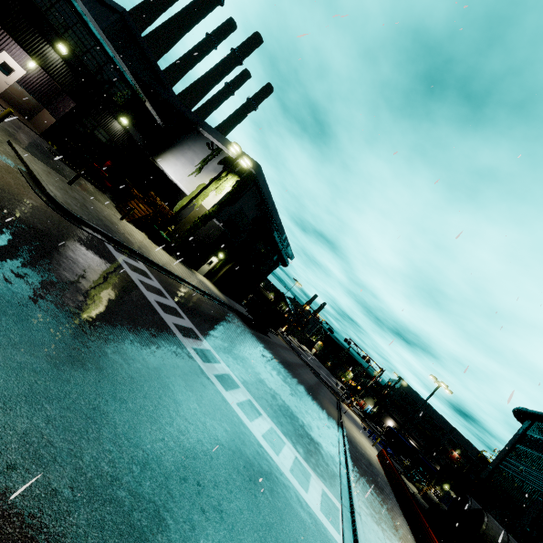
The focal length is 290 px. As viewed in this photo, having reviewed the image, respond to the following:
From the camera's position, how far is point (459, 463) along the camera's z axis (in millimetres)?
73694

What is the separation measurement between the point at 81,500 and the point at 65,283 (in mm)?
5691

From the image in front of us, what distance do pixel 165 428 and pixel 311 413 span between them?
1684cm

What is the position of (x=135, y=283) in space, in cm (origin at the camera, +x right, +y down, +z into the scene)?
(-577, 50, 1257)

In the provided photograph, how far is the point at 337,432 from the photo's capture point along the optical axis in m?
23.4

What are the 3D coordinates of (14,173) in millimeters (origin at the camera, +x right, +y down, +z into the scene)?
(-9812, -3728, 11379)

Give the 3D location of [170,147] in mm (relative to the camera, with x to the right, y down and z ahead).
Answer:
(-9751, -11965, 28318)

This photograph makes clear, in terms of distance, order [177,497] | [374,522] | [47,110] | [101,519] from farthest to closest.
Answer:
[47,110] → [374,522] → [177,497] → [101,519]

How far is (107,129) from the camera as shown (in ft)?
79.4

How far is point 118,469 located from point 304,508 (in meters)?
6.38

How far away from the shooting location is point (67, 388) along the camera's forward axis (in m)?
5.11

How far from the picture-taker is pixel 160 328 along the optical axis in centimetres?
1068

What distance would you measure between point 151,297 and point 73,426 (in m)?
8.63

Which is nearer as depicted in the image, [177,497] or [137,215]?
[177,497]

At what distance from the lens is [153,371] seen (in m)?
7.88

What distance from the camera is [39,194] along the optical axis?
1156 centimetres

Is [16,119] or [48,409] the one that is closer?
[48,409]

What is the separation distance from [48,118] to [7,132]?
28.4 feet

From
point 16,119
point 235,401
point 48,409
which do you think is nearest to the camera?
point 48,409

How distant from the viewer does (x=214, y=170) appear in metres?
26.4

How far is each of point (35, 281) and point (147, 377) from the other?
340 cm

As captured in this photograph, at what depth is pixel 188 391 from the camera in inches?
338
